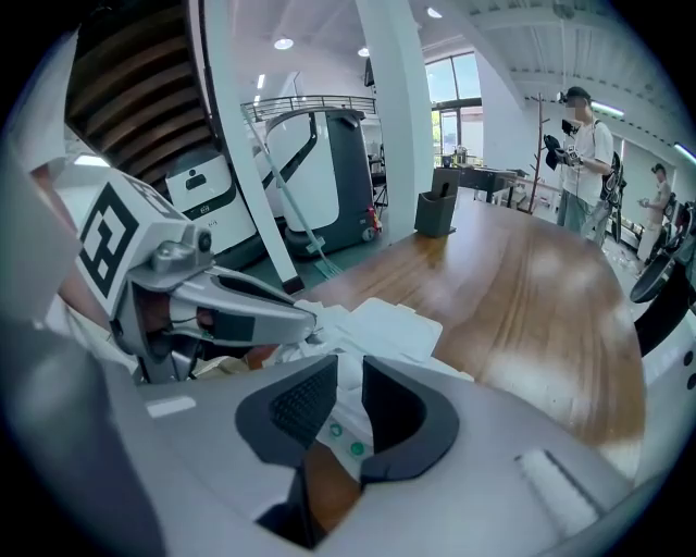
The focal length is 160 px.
Q: Is distance camera to the spot at <421, 160> smaller than 2 m?
a) No
b) Yes
A: b)
Q: Is distance camera to the spot at <369, 136> smaller than 2.7 m?
a) Yes
b) No
A: b)
Q: Is distance camera to the spot at <382, 236> smaller than 2.3 m?
a) Yes
b) No
A: a)
Q: Is distance camera to the spot at <458, 165> smaller than 0.52 m?
a) No
b) Yes
A: a)
Q: Is distance camera to the spot at <392, 237> smaller than 0.6 m?
a) Yes
b) No
A: b)
Q: Is distance camera to the spot at <324, 239> smaller than 3 m?
a) Yes
b) No
A: a)
